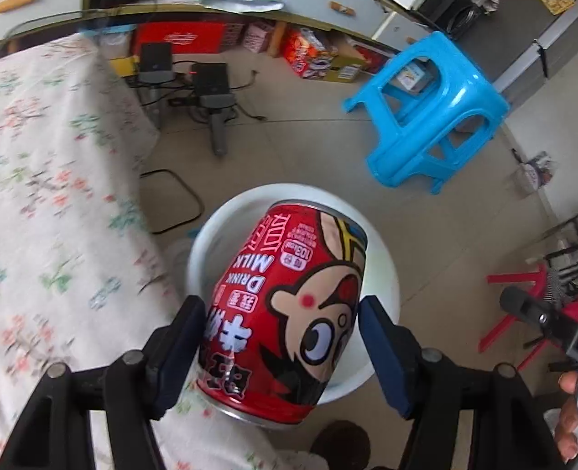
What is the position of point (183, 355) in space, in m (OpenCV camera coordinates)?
(-0.034, 0.039, 0.081)

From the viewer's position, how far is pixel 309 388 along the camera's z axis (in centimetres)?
8.6

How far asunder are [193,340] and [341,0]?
1030 mm

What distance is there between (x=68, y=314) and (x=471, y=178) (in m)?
1.617

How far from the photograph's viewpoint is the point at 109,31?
0.487 metres

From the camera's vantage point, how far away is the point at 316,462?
266 mm

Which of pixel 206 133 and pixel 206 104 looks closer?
pixel 206 104

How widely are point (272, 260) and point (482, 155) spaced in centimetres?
205.0

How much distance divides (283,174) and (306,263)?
0.600 meters

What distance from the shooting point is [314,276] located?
97 millimetres

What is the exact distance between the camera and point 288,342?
8.7 centimetres

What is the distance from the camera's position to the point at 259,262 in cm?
10.0

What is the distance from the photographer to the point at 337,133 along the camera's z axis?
84.7 centimetres

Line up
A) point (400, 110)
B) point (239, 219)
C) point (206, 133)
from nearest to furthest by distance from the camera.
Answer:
point (239, 219)
point (206, 133)
point (400, 110)

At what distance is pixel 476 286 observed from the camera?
2.886ft

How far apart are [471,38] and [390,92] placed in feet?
2.466

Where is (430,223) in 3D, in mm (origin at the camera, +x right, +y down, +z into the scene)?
(485, -39, 876)

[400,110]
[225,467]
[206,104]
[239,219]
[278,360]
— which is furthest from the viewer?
[400,110]

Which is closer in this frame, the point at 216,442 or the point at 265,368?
the point at 265,368

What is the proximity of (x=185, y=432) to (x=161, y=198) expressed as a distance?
0.475 metres

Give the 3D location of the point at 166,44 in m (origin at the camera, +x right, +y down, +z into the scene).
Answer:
(-0.292, -0.459, 0.515)

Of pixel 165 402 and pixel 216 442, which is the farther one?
pixel 216 442

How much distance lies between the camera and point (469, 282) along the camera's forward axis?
0.861 metres
